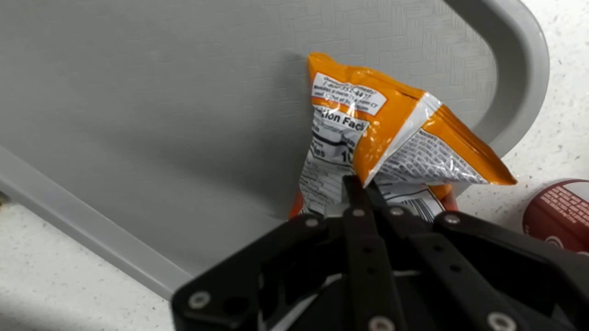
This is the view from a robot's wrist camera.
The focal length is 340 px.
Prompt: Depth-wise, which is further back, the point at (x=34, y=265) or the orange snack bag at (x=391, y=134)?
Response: The point at (x=34, y=265) sits farther back.

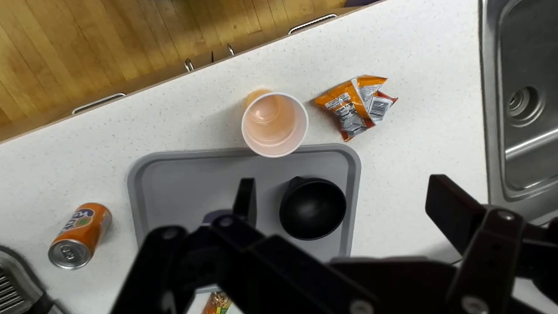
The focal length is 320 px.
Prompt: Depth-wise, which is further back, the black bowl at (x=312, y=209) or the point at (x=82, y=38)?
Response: The point at (x=82, y=38) sits farther back.

